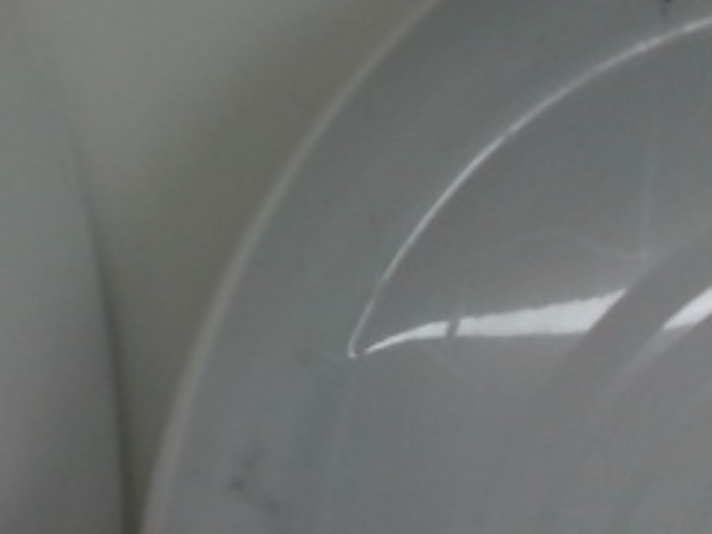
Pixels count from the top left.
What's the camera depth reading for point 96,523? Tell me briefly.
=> Depth: 128 millimetres.
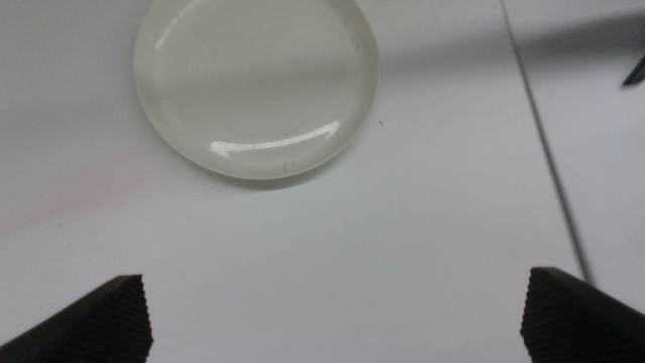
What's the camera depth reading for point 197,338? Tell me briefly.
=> Depth: 321 millimetres.
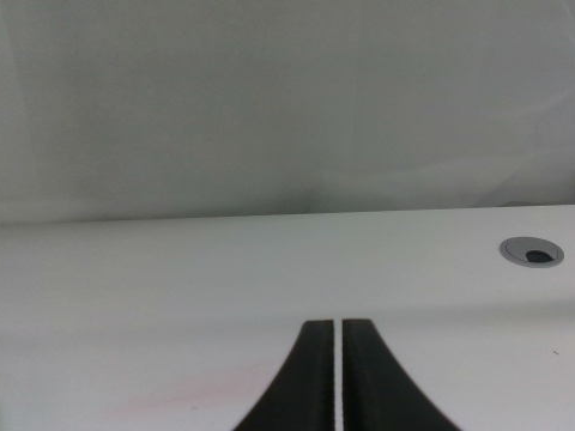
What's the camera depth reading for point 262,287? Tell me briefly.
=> Depth: 475 millimetres.
